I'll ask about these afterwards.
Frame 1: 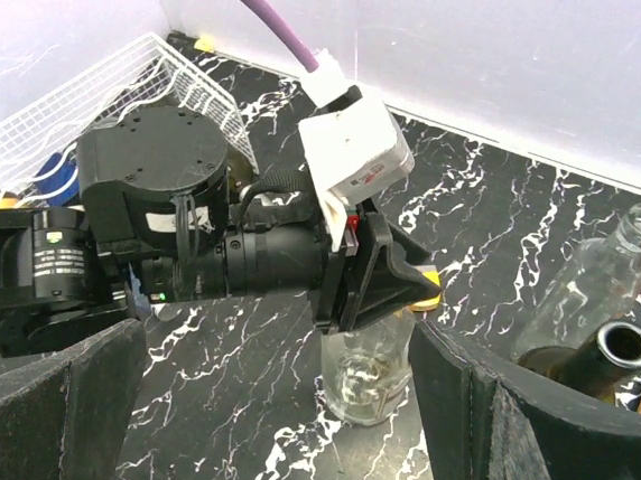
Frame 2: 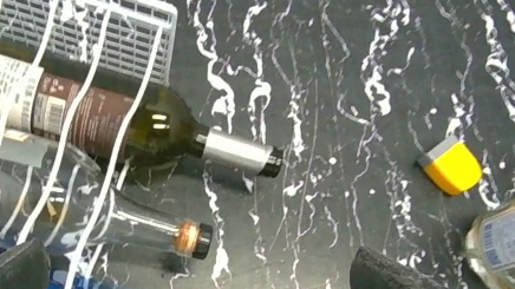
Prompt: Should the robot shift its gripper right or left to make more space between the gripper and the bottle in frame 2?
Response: right

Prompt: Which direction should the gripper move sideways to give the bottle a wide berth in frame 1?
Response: left

